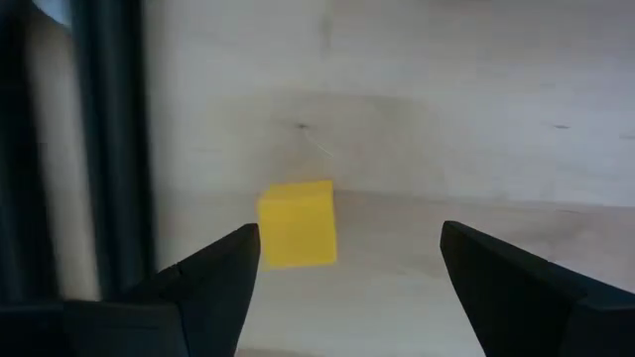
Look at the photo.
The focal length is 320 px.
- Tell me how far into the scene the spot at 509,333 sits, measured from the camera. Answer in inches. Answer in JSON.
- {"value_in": 2.9}
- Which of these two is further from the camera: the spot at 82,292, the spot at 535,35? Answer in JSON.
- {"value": "spot at 82,292"}
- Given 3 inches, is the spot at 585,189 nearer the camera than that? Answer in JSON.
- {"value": false}
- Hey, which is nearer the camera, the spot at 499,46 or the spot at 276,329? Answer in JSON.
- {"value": "spot at 499,46"}
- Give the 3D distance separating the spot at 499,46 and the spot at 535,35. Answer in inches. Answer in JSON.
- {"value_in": 0.6}
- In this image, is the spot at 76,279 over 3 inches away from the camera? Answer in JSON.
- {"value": true}
